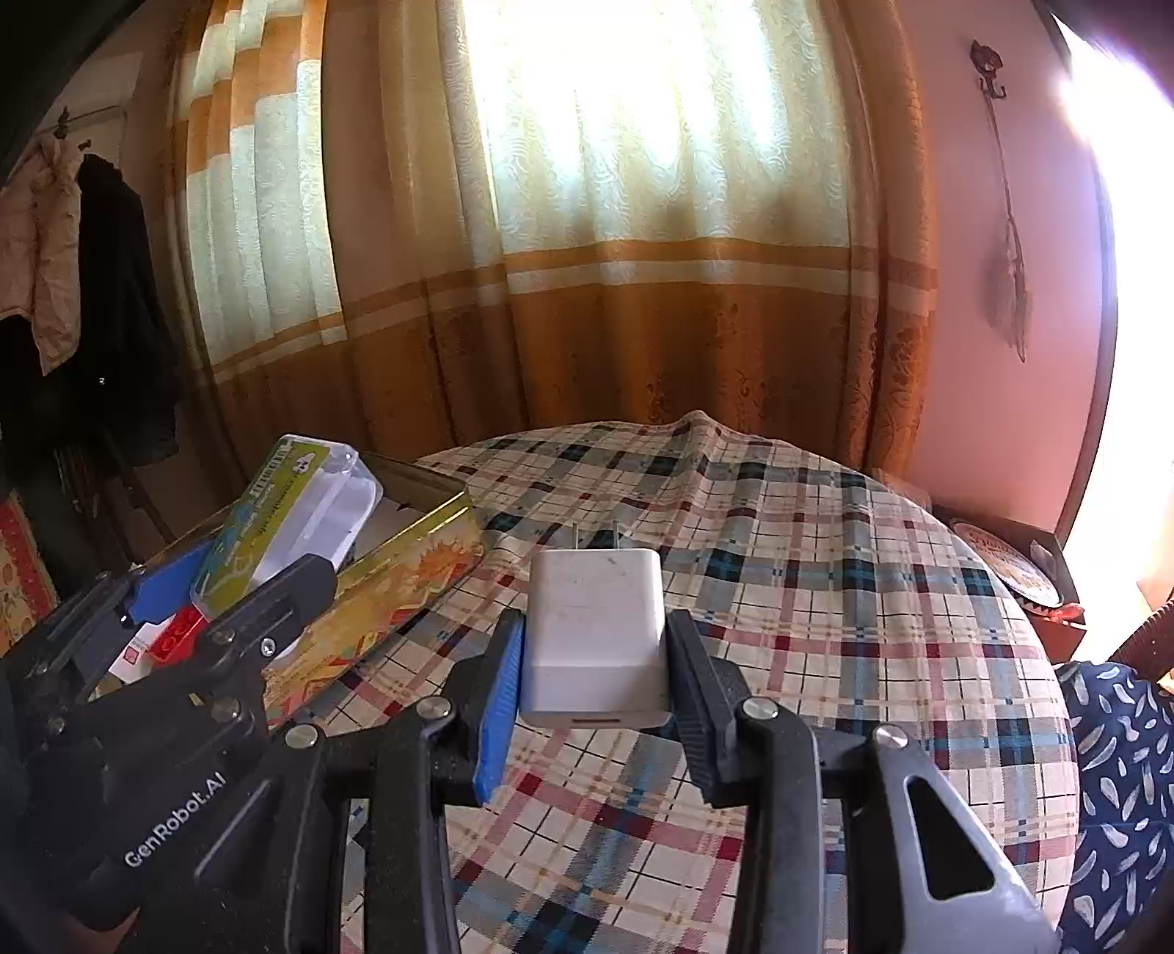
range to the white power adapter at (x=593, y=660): 10.5 centimeters.
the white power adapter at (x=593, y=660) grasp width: 3.4 centimeters.
